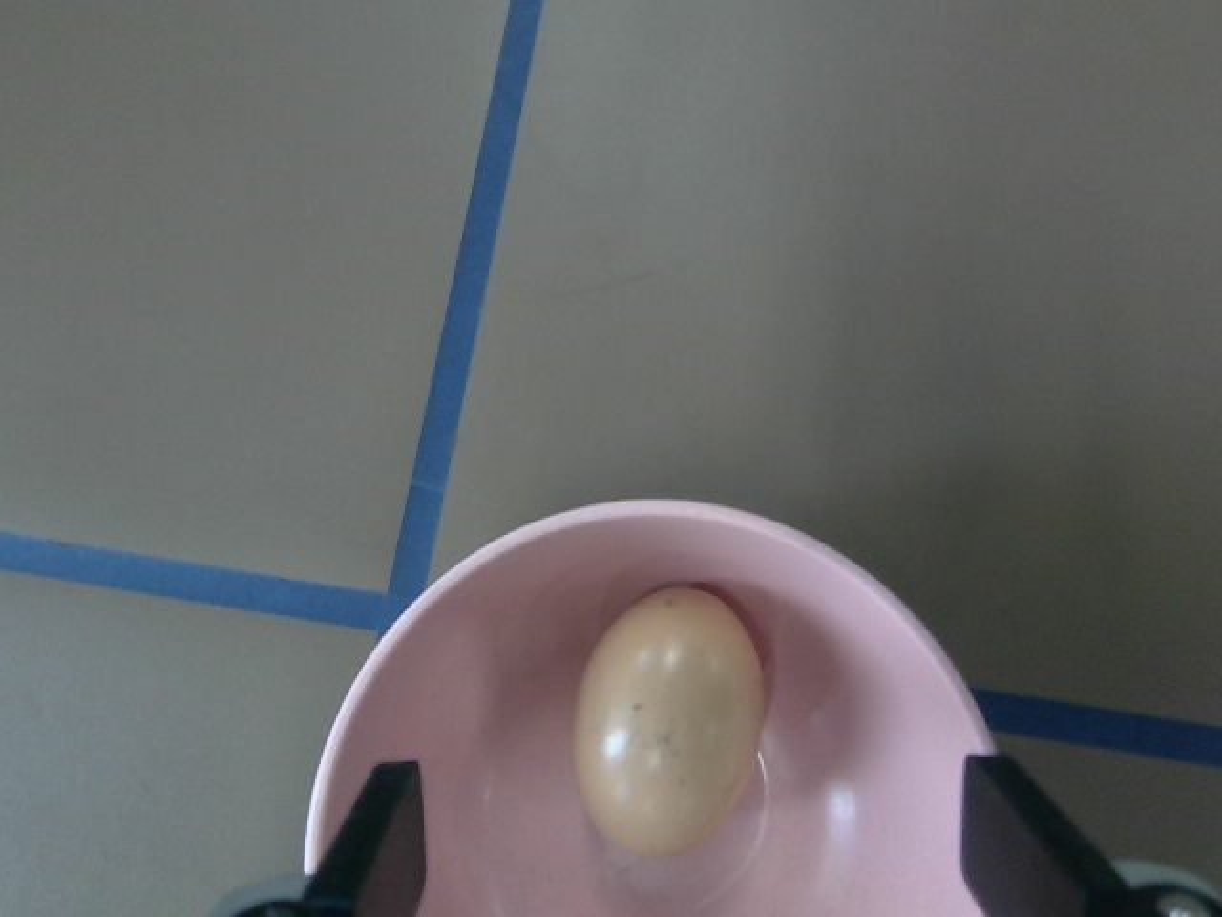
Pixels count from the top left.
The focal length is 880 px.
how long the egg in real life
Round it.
6 cm.
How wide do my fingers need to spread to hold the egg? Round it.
4 cm.
